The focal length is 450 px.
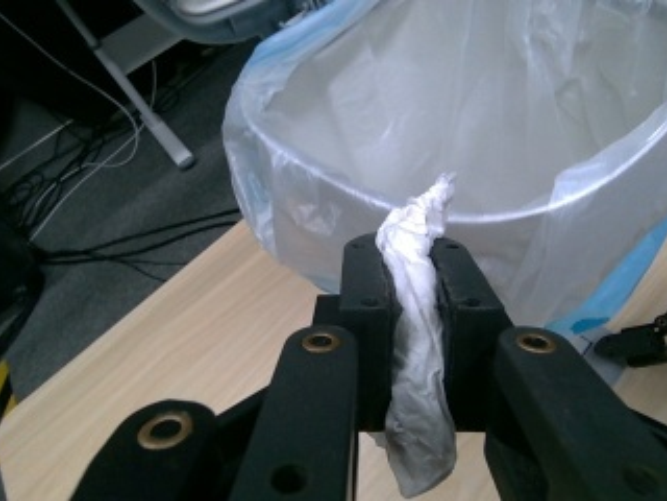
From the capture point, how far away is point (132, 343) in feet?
1.606

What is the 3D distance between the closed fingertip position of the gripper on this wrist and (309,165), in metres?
0.092

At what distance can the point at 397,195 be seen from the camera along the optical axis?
0.354m

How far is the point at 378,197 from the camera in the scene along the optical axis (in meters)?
0.169

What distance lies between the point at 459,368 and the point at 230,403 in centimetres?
36.8

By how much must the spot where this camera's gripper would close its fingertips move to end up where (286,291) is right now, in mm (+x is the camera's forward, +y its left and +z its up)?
(354, 64, -34)

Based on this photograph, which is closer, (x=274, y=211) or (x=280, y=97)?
(x=274, y=211)

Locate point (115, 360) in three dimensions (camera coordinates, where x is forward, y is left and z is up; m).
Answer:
(0.482, 0.224, -0.113)

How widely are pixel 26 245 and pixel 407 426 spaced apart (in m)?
1.836

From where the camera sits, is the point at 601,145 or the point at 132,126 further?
the point at 132,126

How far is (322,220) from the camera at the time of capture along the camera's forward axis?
19.3 centimetres

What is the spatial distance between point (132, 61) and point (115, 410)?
5.169 feet

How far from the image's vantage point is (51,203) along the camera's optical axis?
1.878 metres

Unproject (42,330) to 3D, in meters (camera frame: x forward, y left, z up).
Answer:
(1.470, 0.906, -0.252)

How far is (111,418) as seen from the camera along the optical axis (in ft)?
1.449

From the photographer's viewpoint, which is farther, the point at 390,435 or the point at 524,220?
the point at 524,220

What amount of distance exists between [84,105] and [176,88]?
15.17 inches

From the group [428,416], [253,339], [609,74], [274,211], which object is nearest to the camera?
[428,416]

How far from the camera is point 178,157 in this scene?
171.3 cm

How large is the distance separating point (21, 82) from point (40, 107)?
24.8 centimetres

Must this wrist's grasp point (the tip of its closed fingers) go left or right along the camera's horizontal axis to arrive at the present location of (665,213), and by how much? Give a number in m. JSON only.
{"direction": "right", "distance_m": 0.114}

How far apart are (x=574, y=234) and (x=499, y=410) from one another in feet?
0.317

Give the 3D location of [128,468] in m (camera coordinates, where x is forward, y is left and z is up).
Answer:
(0.053, 0.023, -0.025)

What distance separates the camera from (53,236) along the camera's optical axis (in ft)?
5.684

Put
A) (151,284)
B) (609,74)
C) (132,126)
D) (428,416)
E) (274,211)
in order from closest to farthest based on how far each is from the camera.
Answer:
1. (428,416)
2. (274,211)
3. (609,74)
4. (151,284)
5. (132,126)

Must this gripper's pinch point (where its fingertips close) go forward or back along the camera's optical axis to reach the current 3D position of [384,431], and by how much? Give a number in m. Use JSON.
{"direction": "back", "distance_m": 0.028}

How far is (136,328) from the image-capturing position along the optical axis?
0.500m
